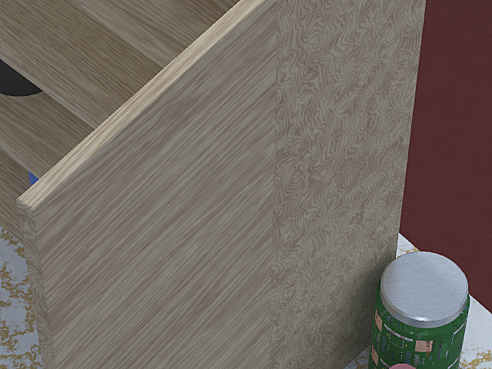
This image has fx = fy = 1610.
line length the spot at x=466, y=300 to the jar at x=420, y=313 ... 0.05 m
closer one (the spot at x=113, y=213, the jar at x=420, y=313) ... the spot at x=113, y=213
range the spot at x=84, y=323 to the spot at x=344, y=187 ... 0.34 m
range to the spot at x=268, y=167 ... 1.22 m
dist the spot at x=327, y=359 to the spot at x=268, y=167 ... 0.37 m
the spot at x=337, y=127–the spot at x=113, y=213 distance ... 0.29 m
the spot at x=327, y=359 z-depth ... 1.54 m
the spot at x=84, y=323 distance to camera ... 1.09 m
